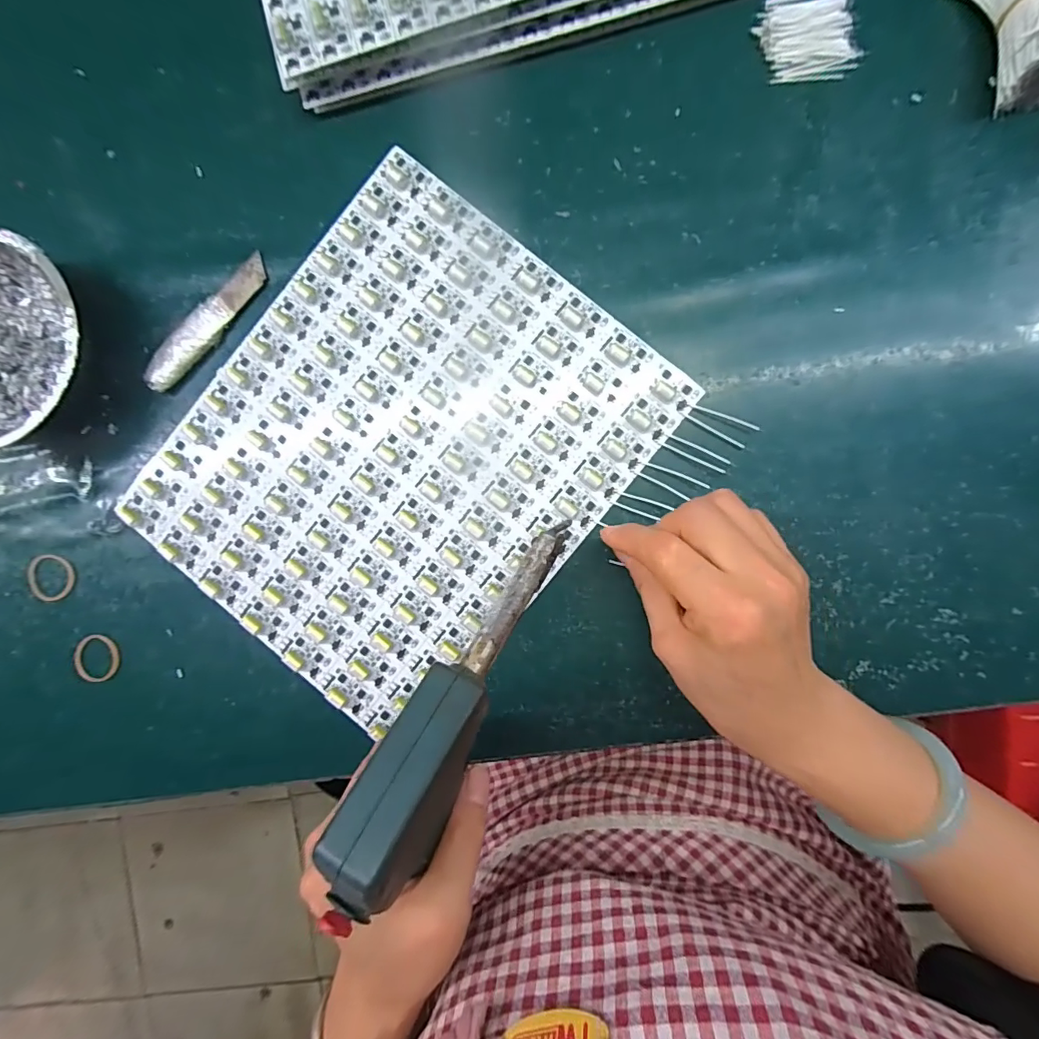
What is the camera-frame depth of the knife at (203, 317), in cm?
30.2
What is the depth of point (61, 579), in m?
0.308
